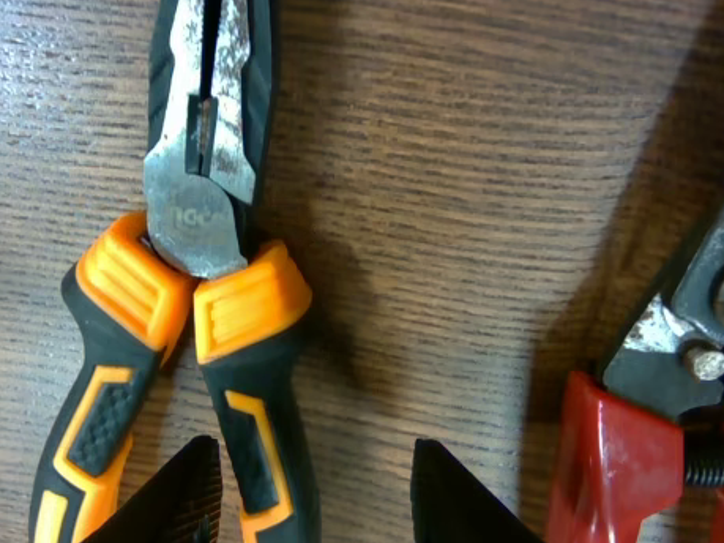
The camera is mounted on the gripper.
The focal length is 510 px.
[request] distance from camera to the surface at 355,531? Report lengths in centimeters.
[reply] 12
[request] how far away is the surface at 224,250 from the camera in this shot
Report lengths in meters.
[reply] 0.08
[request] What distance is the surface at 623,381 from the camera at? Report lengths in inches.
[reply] 4
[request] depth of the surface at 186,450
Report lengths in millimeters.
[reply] 81
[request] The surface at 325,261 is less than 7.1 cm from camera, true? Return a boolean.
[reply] false
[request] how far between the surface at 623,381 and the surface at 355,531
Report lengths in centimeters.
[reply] 7
